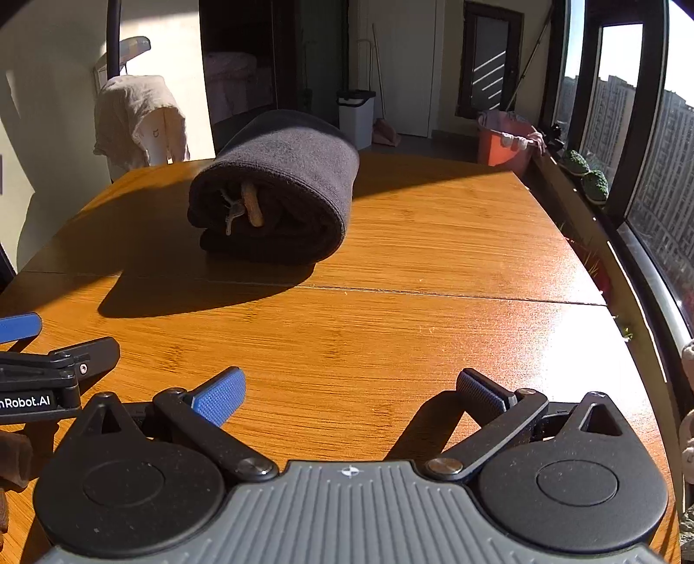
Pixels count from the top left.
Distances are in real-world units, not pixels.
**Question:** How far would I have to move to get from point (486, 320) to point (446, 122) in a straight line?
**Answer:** 250.3 cm

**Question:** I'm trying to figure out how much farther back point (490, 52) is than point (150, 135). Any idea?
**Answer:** 125.9 cm

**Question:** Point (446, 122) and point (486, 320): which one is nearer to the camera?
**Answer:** point (486, 320)

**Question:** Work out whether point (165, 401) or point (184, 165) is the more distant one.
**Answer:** point (184, 165)

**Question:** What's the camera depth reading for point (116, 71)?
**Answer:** 38.3 cm

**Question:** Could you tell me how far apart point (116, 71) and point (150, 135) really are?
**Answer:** 18.2 cm

